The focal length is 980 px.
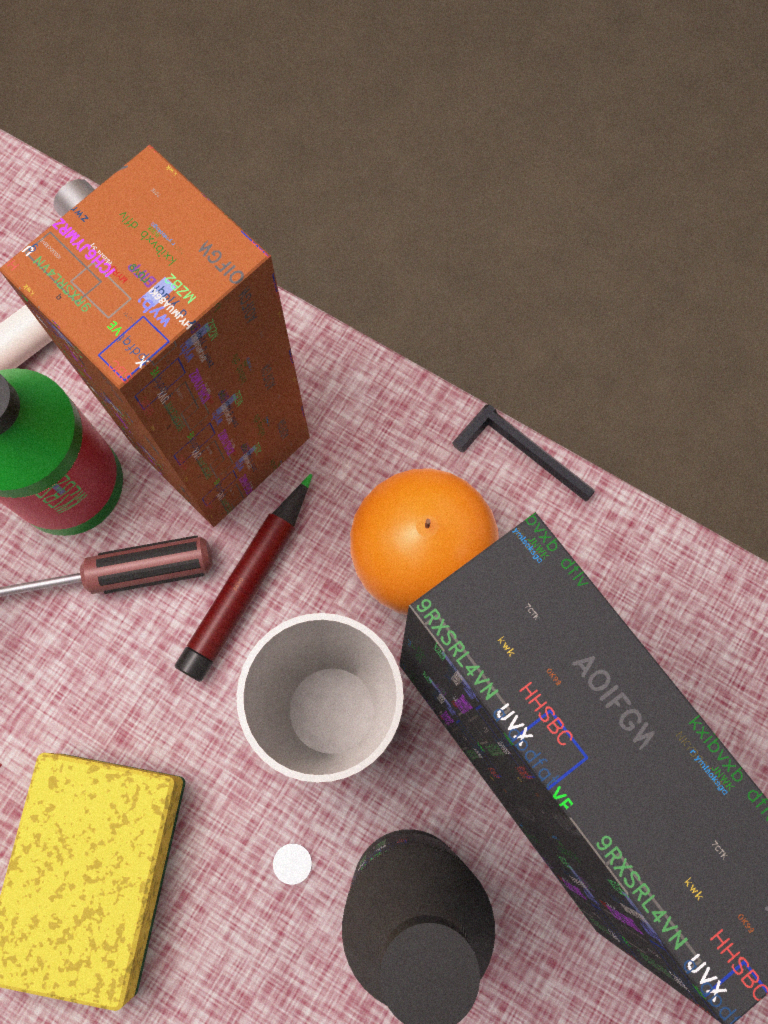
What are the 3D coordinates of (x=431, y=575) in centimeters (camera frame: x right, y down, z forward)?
(2.4, 3.2, 49.1)

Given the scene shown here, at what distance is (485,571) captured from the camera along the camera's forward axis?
354 mm

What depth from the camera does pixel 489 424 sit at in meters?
0.578

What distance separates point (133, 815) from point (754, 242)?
124.0 centimetres

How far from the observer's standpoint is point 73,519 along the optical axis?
21.28 inches

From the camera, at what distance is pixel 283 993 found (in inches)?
19.82

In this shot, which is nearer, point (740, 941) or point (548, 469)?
point (740, 941)

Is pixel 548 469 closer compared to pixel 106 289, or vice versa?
pixel 106 289

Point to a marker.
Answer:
[241, 586]

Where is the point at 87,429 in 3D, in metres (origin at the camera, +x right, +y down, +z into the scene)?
(-0.153, -0.043, 0.507)

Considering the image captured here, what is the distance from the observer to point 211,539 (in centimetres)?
56.5

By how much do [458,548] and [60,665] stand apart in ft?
0.767

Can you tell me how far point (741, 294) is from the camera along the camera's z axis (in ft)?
4.523

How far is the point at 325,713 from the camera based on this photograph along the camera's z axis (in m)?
0.536

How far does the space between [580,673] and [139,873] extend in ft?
0.876

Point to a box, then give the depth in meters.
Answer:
(171, 330), 0.367 meters

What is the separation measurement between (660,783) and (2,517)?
15.82 inches

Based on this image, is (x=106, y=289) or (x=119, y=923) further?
(x=119, y=923)

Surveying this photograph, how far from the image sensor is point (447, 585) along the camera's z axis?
1.157 feet
